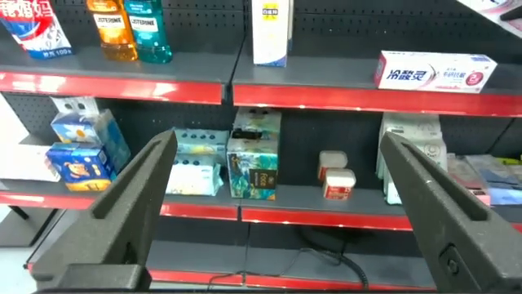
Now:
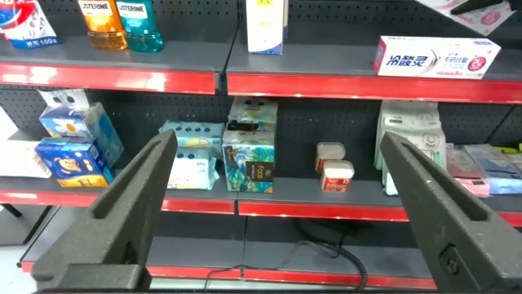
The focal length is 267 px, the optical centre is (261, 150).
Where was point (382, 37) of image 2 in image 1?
[382, 52]
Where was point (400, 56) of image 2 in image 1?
[400, 71]
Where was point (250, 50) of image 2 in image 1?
[256, 62]
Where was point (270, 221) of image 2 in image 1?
[272, 228]
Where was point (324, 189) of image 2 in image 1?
[326, 197]
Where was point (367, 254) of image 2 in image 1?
[369, 262]
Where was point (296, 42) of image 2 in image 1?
[300, 55]
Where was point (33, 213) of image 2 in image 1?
[40, 216]
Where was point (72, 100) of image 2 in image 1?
[83, 107]
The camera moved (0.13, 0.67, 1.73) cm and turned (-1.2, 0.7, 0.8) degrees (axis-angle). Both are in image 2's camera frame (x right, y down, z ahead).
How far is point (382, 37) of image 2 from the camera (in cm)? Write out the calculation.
In image 1: (382, 52)
Lens distortion: small
Corrected for the turn = (382, 52) rotated by (1.2, -0.7, -0.8) degrees = (378, 44)
Disparity in y = 44 - 37 = 7 px, too small to triangulate
Depth by eye: about 48.8 cm
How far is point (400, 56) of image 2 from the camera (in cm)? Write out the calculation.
In image 1: (400, 71)
Lens distortion: small
Corrected for the turn = (400, 71) rotated by (1.2, -0.7, -0.8) degrees = (396, 63)
Disparity in y = 63 - 56 = 7 px, too small to triangulate
Depth by eye: about 46.7 cm
